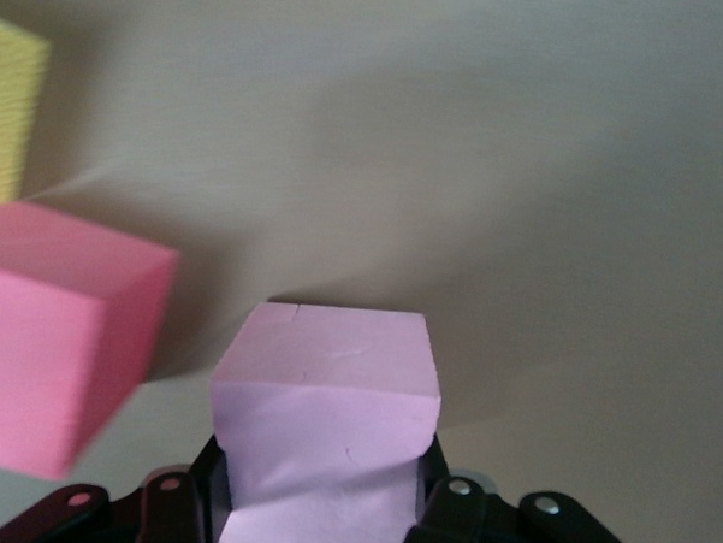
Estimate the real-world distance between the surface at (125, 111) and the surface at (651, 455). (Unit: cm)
It comes to 25.8 cm.
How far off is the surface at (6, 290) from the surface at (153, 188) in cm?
The distance is about 6.5 cm.
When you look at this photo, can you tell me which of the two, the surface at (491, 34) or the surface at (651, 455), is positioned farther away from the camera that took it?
The surface at (651, 455) is further.
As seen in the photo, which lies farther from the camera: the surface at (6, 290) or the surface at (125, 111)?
The surface at (125, 111), I'd say.
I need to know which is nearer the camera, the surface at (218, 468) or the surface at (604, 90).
Going with the surface at (218, 468).
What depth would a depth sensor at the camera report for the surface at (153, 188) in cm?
17.2 cm.
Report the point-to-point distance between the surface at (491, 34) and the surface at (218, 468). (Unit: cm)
The distance is about 16.4 cm.
